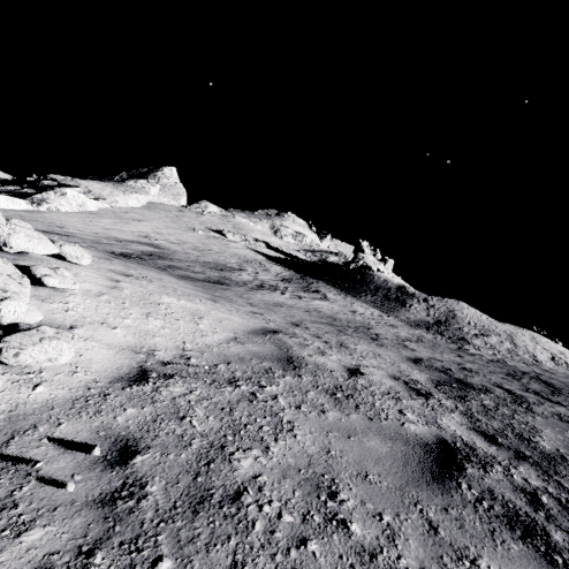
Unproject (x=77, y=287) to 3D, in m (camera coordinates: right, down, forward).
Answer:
(-2.61, 0.05, 4.73)

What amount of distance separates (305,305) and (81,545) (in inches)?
627

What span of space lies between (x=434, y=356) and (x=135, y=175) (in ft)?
176

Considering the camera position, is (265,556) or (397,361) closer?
(265,556)

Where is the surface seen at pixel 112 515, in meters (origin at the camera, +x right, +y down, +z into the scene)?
(-0.91, 1.23, 1.91)

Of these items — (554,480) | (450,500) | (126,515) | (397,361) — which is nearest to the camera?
(126,515)

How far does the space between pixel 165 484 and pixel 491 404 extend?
5647 mm

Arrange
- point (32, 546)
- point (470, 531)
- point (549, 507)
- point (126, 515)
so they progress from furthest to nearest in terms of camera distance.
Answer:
point (549, 507) → point (470, 531) → point (126, 515) → point (32, 546)

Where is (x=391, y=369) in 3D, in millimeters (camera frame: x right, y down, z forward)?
(2019, 1615, 6836)

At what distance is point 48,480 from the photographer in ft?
6.78

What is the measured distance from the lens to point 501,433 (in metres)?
4.59

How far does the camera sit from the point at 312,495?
2.40m

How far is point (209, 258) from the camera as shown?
93.0 feet

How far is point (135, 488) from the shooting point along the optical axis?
2136 mm

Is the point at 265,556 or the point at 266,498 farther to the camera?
the point at 266,498

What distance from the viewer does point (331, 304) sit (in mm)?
21993

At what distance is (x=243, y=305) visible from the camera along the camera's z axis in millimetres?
10295

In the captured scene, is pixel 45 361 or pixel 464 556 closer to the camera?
pixel 464 556

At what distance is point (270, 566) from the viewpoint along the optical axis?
70.2 inches

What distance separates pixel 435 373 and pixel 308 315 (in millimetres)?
6709

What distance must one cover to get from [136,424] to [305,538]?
1.55m

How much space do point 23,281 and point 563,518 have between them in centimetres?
547

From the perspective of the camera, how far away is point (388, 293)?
28.7 meters
